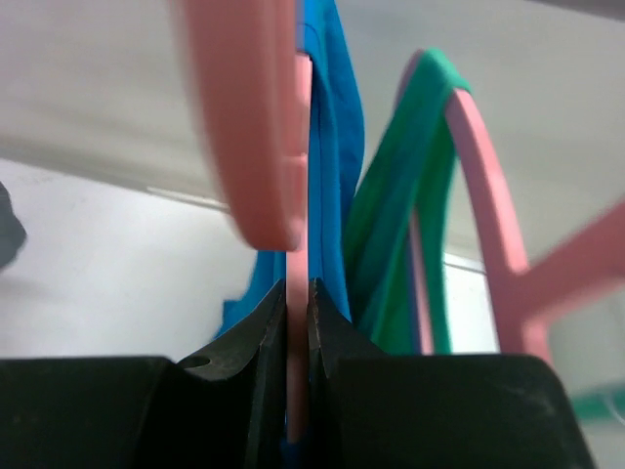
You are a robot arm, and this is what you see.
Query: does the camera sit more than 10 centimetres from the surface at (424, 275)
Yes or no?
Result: Yes.
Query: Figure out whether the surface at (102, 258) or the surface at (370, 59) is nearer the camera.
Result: The surface at (370, 59).
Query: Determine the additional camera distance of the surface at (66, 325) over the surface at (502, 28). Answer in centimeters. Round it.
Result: ~20 centimetres.
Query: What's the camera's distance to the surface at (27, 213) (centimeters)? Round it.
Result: ~68 centimetres.
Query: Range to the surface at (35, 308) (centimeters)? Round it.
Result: ~60 centimetres.
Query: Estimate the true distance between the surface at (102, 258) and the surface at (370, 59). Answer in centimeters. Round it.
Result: ~54 centimetres.
